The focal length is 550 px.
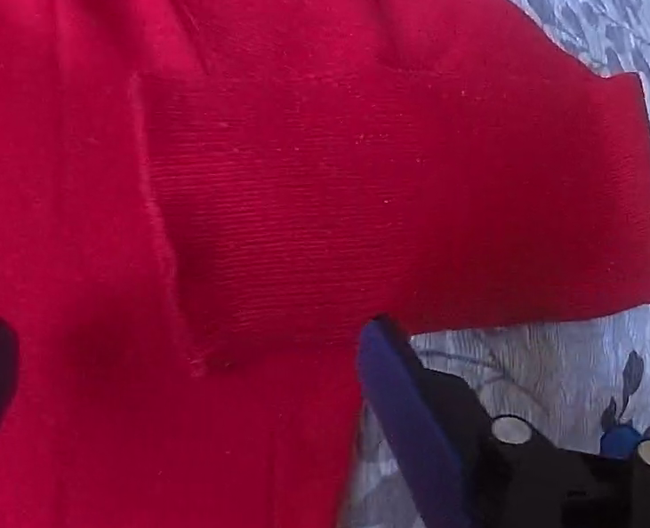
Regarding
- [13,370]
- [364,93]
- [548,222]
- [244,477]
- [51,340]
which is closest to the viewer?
[13,370]

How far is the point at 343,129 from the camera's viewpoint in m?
0.168

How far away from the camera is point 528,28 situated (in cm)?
24.0

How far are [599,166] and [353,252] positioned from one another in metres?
0.132

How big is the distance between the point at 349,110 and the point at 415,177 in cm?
3.0

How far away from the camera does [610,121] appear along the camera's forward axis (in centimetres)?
22.8

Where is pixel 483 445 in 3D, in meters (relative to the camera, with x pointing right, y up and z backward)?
(0.027, -0.030, -0.084)

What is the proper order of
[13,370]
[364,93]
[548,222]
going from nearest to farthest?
[13,370] → [364,93] → [548,222]

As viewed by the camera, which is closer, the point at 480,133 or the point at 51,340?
the point at 51,340

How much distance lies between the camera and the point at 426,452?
0.091 metres

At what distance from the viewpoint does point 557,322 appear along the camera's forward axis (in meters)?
0.227

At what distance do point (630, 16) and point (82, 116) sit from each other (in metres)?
0.375

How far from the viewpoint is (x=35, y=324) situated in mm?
125

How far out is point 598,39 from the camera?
0.946ft

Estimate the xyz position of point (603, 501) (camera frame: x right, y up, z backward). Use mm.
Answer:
(48, -40, -76)

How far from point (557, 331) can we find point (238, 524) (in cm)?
15.4

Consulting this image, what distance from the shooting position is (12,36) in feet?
0.416

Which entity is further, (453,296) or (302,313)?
(453,296)

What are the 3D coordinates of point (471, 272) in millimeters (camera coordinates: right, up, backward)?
(51, -4, -184)

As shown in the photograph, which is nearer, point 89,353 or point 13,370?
point 13,370

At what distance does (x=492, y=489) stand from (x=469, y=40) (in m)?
0.192

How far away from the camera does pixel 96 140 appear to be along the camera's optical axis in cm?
13.8

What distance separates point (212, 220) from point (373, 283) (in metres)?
0.053
